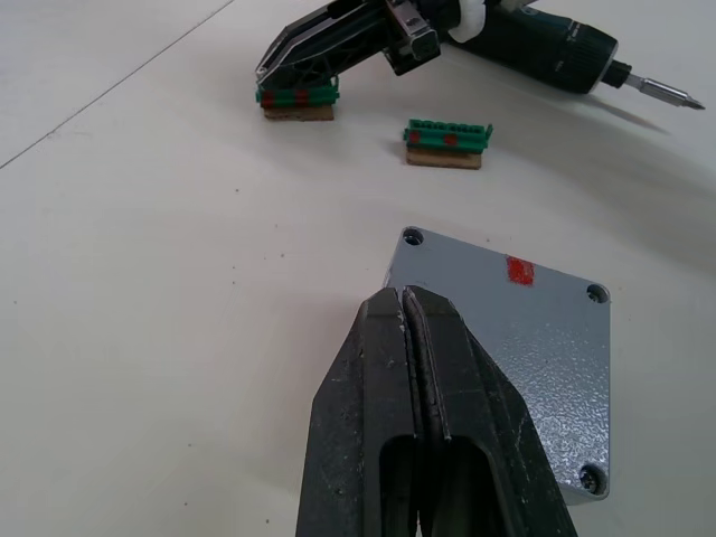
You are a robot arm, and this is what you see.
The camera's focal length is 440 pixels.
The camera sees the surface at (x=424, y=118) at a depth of 27.6 cm.
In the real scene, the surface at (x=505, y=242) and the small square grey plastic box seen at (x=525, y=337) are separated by 10.1 cm, point to point.
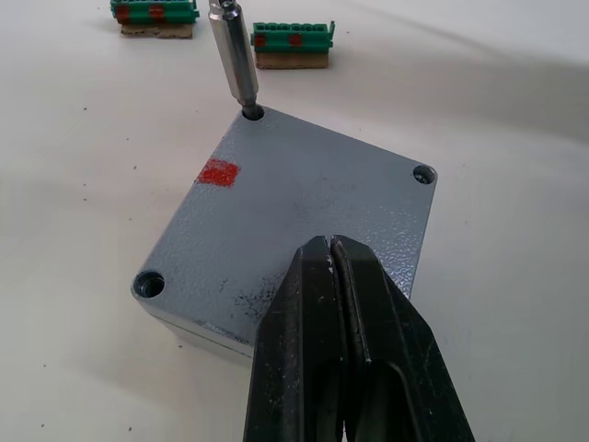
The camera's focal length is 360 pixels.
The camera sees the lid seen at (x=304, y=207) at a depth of 11.1 cm.
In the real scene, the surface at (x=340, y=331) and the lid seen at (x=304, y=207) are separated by 5.4 cm, point to point.
